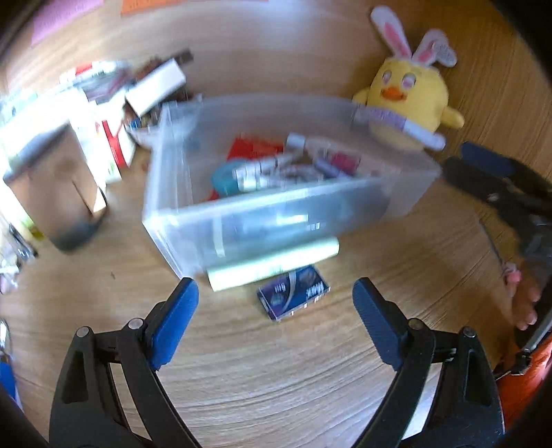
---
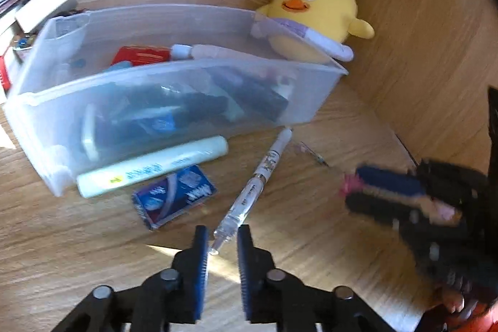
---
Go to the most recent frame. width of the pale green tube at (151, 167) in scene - 1.6 centimeters.
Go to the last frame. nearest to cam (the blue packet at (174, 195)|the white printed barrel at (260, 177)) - The blue packet.
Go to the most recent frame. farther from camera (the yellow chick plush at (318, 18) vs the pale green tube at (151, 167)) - The yellow chick plush.
